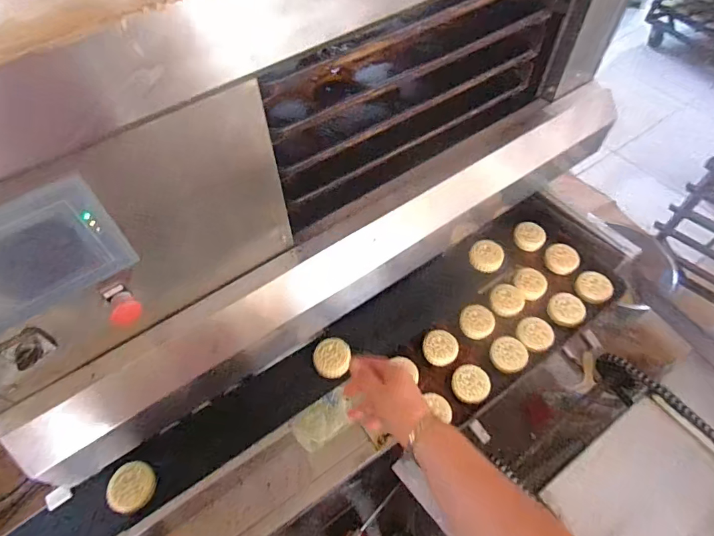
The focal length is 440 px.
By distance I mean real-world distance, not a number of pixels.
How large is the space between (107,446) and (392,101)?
75.7 centimetres

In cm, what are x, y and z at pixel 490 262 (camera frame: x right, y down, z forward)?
(29.3, -1.5, 99.0)

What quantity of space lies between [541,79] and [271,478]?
0.96m

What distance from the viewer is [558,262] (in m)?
1.04

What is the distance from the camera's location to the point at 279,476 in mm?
829

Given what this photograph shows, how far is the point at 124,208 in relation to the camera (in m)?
0.52

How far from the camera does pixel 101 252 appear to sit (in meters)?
0.52

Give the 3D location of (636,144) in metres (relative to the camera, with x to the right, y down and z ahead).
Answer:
(1.425, -0.635, 2.293)

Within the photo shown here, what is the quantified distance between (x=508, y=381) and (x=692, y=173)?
178.7cm

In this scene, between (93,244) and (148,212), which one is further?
(148,212)

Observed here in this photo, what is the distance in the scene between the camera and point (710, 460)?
847 mm

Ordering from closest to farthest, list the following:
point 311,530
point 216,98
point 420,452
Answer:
point 216,98, point 420,452, point 311,530

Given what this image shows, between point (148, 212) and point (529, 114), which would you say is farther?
point (529, 114)

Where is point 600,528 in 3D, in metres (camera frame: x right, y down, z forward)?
(0.486, 0.521, 0.922)

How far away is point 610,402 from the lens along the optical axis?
94.1 centimetres

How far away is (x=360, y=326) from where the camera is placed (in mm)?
884

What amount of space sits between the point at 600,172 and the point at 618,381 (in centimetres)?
152.1

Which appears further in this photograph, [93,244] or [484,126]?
[484,126]

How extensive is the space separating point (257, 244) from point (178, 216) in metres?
0.14

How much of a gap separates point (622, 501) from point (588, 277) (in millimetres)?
455

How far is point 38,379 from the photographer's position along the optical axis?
23.68 inches

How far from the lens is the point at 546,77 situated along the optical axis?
921mm

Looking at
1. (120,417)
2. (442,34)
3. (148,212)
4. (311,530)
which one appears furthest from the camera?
(311,530)
